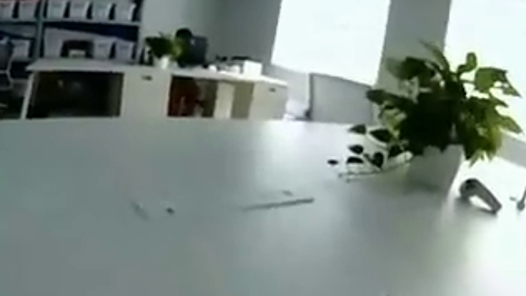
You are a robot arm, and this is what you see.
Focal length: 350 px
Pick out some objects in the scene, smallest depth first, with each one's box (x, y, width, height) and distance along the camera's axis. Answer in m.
- green potted plant: [346, 42, 175, 149]; 0.730 m
- white cabinet: [118, 68, 53, 50]; 2.739 m
- green potted plant: [145, 33, 36, 35]; 3.055 m
- white storage bin: [12, 38, 20, 22]; 4.079 m
- white storage bin: [68, 0, 24, 20]; 4.218 m
- white storage bin: [92, 0, 21, 20]; 4.347 m
- white storage bin: [113, 2, 23, 20]; 4.512 m
- white storage bin: [92, 38, 23, 22]; 4.576 m
- white storage bin: [113, 40, 22, 22]; 4.692 m

